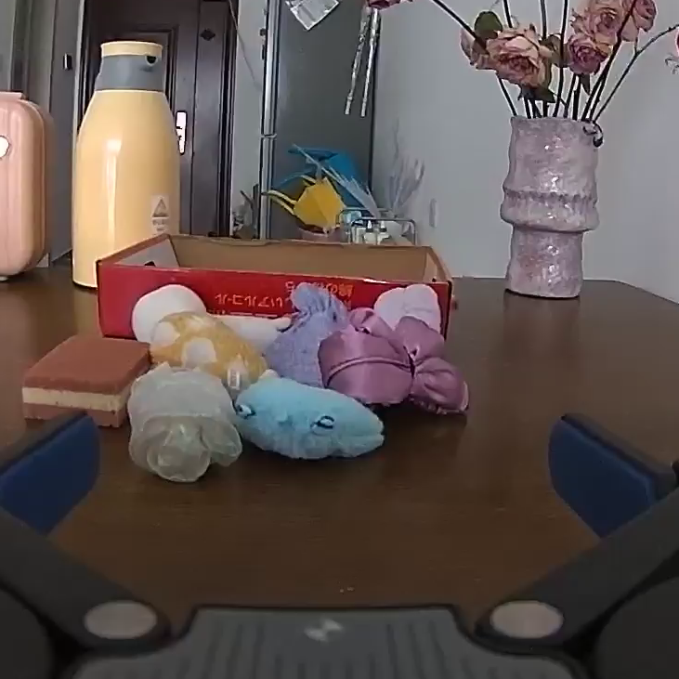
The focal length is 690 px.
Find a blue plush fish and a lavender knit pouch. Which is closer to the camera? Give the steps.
Blue plush fish: pixel (307, 422), depth ~ 38.2 cm
Lavender knit pouch: pixel (307, 339), depth ~ 50.2 cm
Depths: 38.2 < 50.2
Closer: blue plush fish
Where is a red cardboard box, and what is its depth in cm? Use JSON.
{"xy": [273, 294], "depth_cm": 61.3}
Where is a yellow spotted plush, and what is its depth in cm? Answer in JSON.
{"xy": [205, 339], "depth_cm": 46.2}
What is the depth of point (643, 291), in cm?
96.6
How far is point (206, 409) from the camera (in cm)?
36.0
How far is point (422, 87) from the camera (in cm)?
249.6
